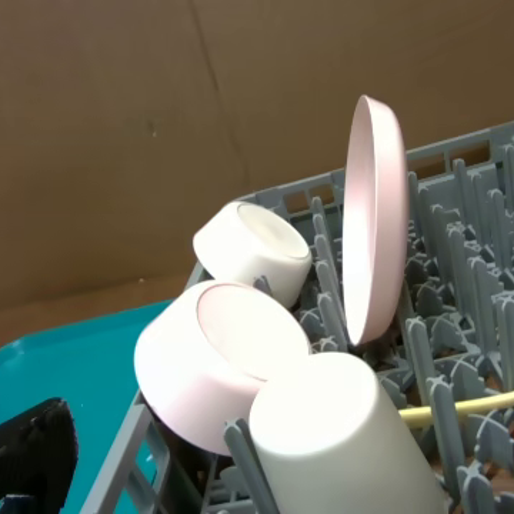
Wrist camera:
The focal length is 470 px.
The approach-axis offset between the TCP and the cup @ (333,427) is 0.06 metres.
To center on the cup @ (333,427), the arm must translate right.
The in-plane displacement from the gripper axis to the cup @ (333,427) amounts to 0.01 metres to the right and 0.06 metres down.
